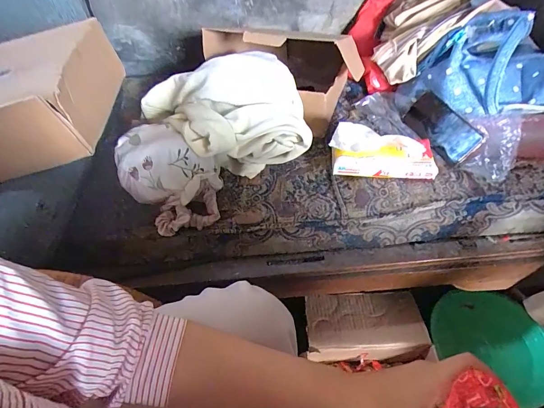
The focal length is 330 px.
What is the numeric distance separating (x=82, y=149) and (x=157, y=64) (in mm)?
543

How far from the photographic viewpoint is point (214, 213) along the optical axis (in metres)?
0.533

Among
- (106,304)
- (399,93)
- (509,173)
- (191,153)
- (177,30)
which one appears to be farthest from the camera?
(177,30)

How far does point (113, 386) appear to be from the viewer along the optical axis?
272mm

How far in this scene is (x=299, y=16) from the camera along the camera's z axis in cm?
82.8

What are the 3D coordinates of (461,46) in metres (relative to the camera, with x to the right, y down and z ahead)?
(0.363, -0.302, 0.627)

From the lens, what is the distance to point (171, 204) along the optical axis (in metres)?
0.525

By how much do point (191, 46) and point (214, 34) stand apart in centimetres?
21.6

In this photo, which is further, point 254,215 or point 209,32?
point 209,32

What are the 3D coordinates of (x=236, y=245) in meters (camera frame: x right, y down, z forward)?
(-0.060, 0.069, 0.550)

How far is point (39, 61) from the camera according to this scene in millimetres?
488

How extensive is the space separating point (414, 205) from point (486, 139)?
192 millimetres

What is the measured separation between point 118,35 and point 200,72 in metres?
0.369

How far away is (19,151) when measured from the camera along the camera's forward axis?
1.429 feet

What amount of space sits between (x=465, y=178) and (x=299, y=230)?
12.70 inches

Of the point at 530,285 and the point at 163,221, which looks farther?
the point at 530,285

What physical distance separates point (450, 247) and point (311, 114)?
1.131 ft

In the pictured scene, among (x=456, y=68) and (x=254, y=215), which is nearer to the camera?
(x=254, y=215)

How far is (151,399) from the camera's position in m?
0.299

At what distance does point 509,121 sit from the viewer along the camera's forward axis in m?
0.586

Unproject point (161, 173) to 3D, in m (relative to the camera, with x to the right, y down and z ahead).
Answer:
(-0.169, -0.047, 0.501)

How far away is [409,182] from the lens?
0.581 metres

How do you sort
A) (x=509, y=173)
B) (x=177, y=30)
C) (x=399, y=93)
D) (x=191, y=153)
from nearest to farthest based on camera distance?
(x=191, y=153) < (x=509, y=173) < (x=399, y=93) < (x=177, y=30)
